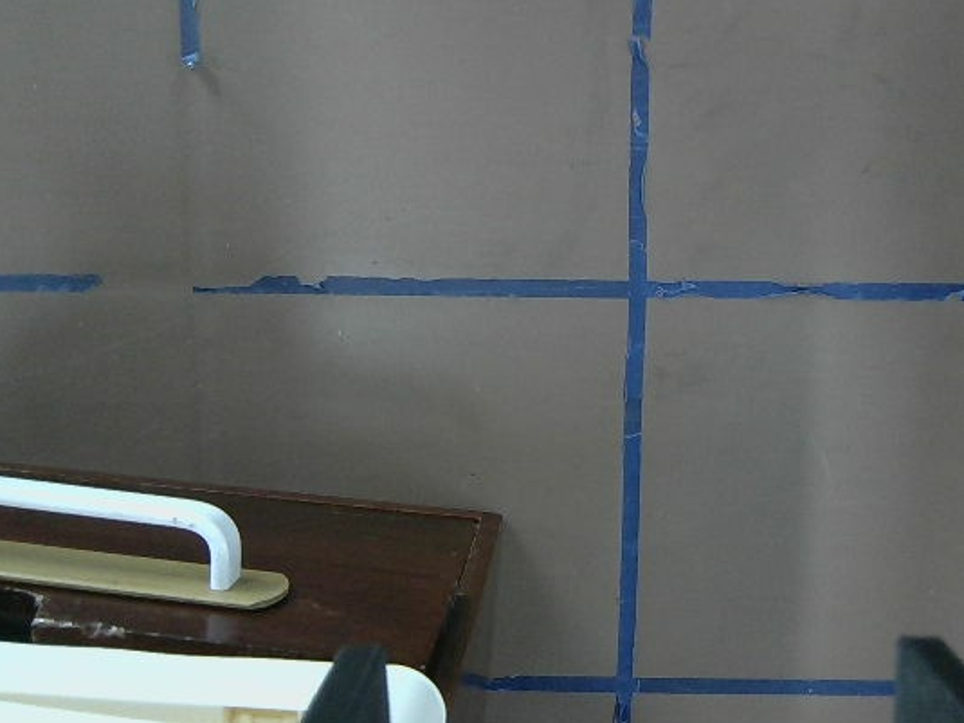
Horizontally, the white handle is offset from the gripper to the left.
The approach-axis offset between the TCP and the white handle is 0.16 meters.
